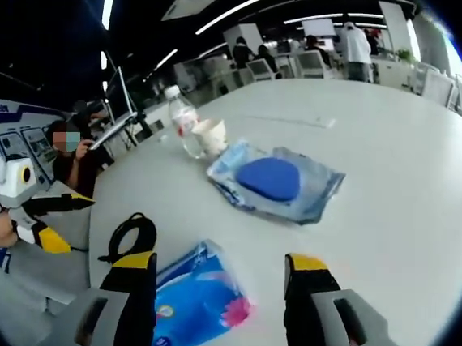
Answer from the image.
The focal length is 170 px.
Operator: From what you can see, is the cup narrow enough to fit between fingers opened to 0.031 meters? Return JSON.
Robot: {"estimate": false}
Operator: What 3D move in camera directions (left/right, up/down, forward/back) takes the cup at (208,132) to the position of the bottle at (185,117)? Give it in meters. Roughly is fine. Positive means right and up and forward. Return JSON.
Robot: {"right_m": -0.05, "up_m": 0.05, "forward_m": 0.05}
